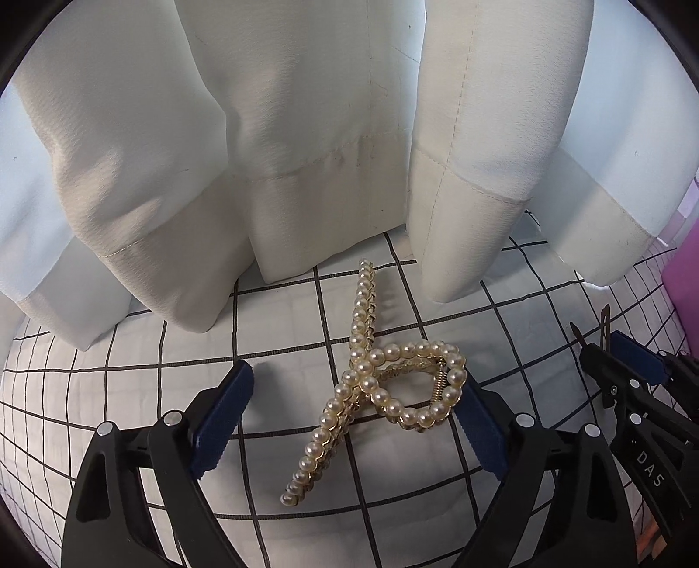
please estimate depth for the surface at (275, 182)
Its depth is about 94mm.

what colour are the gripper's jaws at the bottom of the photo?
they're black, with dark blue pads on the inside.

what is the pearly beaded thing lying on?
a white surface with dark grid lines

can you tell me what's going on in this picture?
a black gripper is positioned over a pearl-beaded hair clip on a white surface with a dark grid pattern, with pale curtains hanging behind it.

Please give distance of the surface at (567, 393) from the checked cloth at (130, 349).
~253mm

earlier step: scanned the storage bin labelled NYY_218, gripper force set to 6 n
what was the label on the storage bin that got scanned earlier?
the bin was labelled NYY_218.

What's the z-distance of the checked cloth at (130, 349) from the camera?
I'd estimate 117mm.

